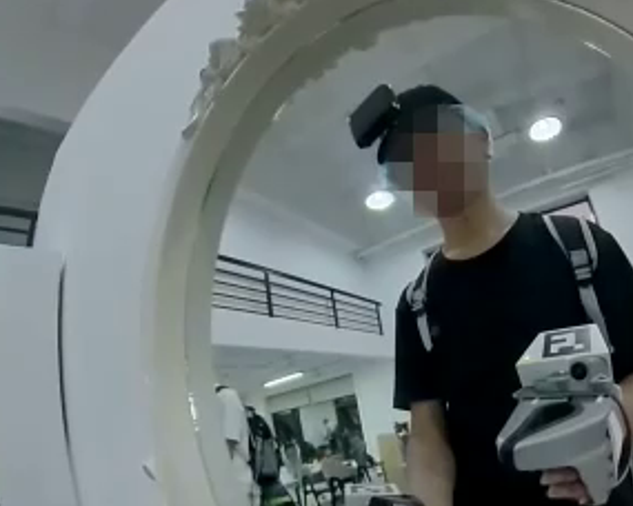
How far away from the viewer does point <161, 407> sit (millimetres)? 340 mm
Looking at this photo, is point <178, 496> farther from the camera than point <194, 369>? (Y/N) N
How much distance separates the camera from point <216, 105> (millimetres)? 376 mm
